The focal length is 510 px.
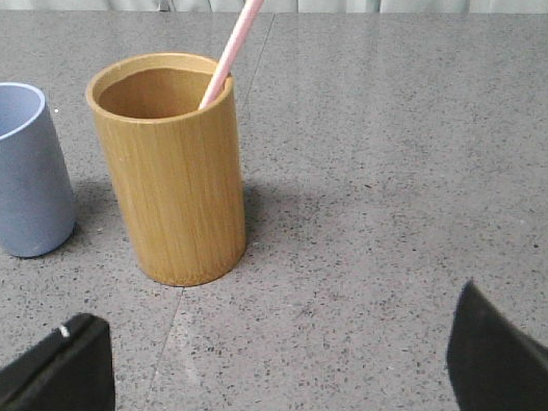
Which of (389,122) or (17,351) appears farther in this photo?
(389,122)

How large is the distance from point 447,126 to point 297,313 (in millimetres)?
255

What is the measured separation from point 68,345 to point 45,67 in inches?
23.10

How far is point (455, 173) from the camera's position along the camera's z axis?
1.395 ft

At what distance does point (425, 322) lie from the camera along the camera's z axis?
12.51 inches

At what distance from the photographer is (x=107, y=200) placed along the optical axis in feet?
1.368

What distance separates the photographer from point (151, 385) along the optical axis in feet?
0.959

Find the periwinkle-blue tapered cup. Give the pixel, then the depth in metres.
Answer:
(3, 168), 0.308 metres

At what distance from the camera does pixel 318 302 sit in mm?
332

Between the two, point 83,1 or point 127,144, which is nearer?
point 127,144

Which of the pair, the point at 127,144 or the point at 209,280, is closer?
the point at 127,144

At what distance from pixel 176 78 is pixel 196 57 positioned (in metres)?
0.020

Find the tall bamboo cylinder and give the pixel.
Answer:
[175, 172]

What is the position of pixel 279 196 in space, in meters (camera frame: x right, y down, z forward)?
(0.004, -0.008, 0.412)

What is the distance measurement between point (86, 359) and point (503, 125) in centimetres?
45.9

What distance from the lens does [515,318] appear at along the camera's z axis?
0.318 meters

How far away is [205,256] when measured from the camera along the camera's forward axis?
1.080ft

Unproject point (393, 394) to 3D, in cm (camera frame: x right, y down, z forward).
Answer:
(6.6, 10.4, 28.3)

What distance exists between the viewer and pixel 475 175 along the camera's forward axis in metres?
0.423

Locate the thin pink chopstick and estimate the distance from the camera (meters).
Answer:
(240, 36), 0.285 meters
